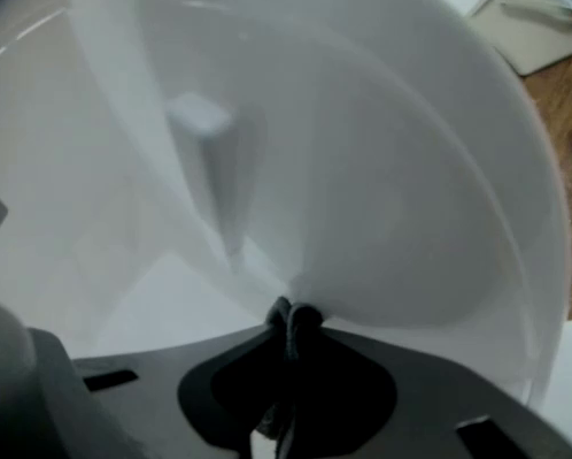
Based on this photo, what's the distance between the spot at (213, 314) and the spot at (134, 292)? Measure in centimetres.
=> Approximately 7.6 cm.
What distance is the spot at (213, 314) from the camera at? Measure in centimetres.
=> The depth is 13.9 cm.
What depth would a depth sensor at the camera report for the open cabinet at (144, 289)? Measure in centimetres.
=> Depth: 12.7 cm.
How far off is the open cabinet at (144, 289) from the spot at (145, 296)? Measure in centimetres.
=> I'd say 0.6 cm.
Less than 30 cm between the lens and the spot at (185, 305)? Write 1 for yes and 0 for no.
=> 1
